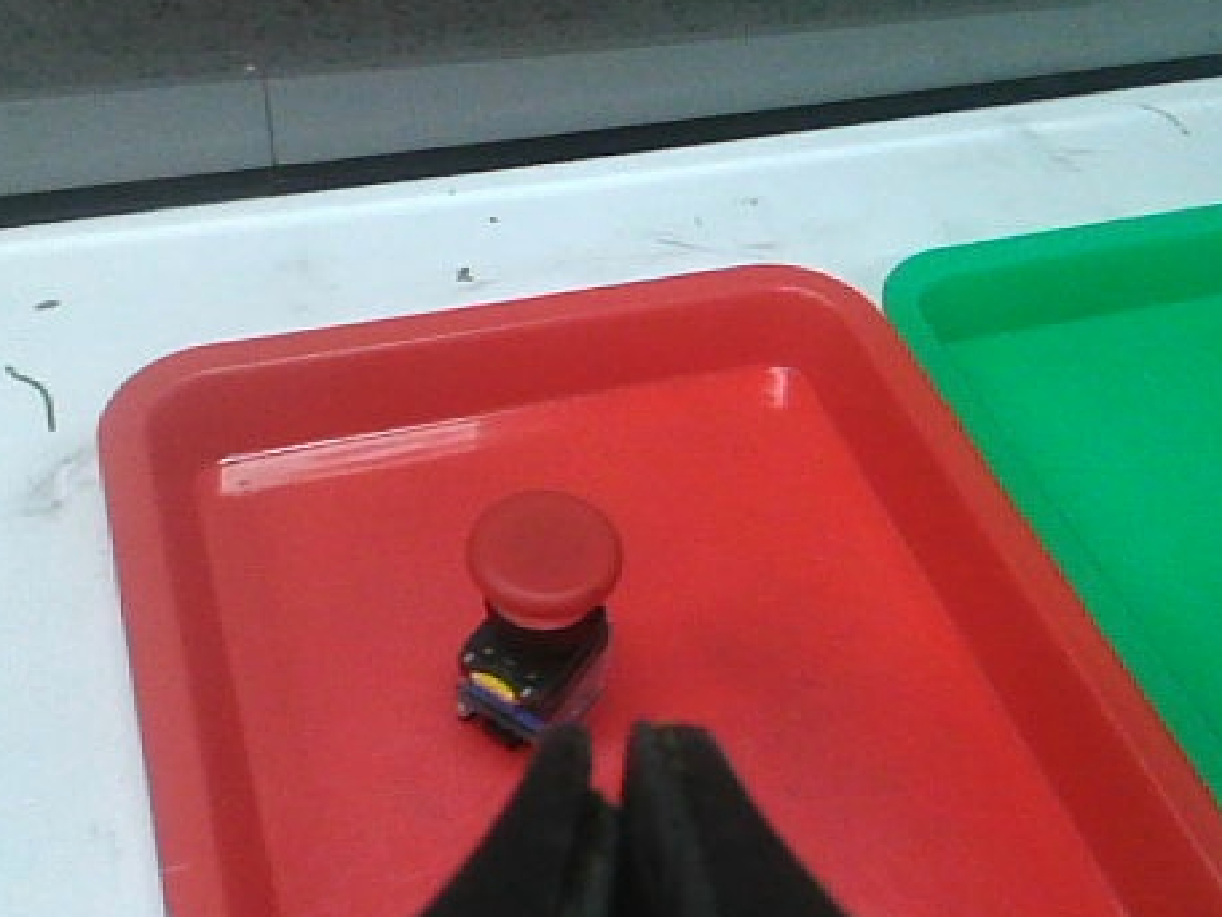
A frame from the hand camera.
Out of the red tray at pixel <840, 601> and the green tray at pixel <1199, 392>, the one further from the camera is the green tray.
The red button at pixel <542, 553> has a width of 0.037m.
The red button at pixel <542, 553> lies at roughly 0.320m from the camera.
